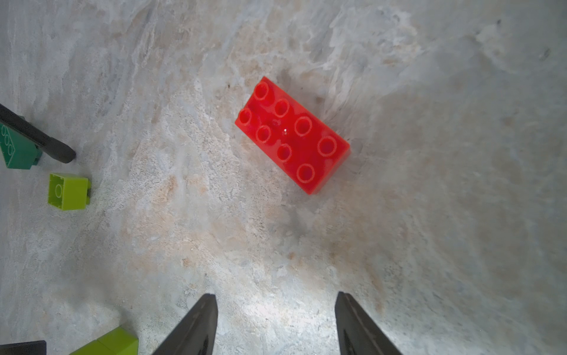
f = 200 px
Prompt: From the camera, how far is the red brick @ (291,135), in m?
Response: 0.110 meters

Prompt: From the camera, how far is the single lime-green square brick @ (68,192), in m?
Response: 0.202 meters

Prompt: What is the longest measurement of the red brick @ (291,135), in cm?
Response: 6.4 centimeters

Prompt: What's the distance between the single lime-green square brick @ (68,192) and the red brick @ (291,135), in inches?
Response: 9.5 inches

